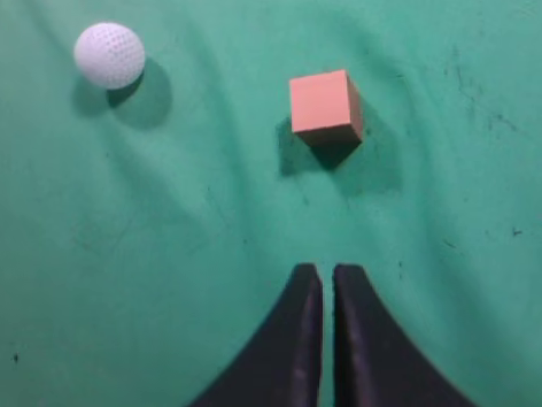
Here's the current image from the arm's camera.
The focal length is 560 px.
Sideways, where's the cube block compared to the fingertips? right by 0.4 cm
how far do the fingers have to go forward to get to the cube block roughly 17.5 cm
